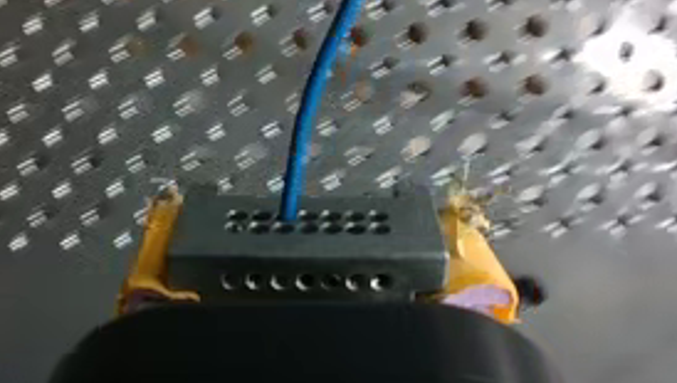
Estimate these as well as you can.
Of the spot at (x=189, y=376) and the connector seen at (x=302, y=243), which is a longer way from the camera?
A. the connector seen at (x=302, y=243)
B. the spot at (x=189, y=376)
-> A
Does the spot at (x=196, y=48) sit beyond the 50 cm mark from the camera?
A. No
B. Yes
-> A
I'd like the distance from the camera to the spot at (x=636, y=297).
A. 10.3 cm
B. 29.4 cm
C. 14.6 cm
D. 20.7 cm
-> B
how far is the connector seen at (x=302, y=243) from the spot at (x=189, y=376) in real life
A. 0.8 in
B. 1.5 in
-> B
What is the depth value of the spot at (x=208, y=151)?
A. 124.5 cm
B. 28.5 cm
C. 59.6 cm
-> B
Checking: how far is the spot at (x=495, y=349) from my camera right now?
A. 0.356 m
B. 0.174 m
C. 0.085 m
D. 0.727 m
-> C
